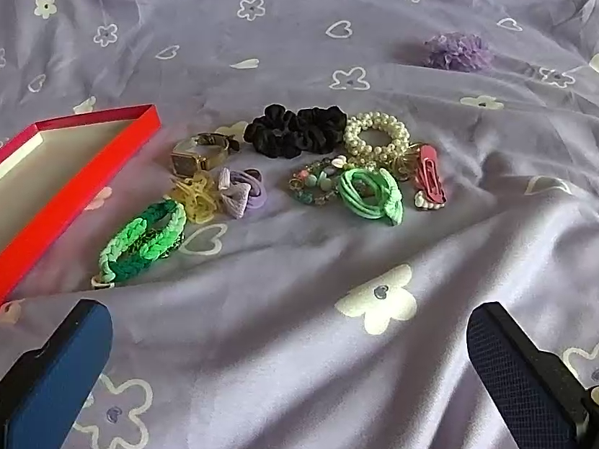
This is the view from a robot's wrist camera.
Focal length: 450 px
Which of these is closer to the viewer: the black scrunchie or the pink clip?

The pink clip.

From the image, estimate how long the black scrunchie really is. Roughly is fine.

Around 9cm.

